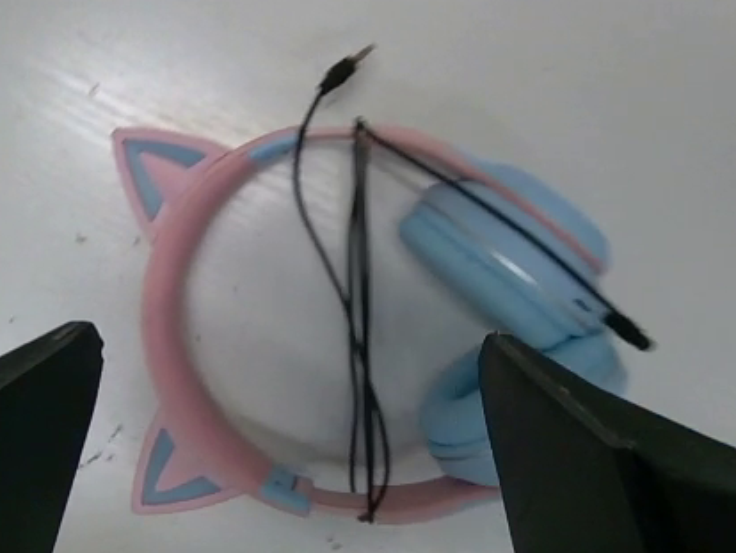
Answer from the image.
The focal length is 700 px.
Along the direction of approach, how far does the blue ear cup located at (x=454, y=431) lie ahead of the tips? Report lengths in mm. Roughly 49mm ahead of the tips.
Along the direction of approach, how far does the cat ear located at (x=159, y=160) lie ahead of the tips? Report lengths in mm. Roughly 159mm ahead of the tips.
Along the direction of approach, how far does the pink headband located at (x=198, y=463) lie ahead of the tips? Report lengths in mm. Roughly 54mm ahead of the tips.
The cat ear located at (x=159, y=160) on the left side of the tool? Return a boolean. true
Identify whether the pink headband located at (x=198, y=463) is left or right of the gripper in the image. Left, that's it.
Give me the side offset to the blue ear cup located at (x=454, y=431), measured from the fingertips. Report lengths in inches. Just about 2.5in to the right.
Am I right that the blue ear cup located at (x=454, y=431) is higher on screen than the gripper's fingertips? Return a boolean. False.
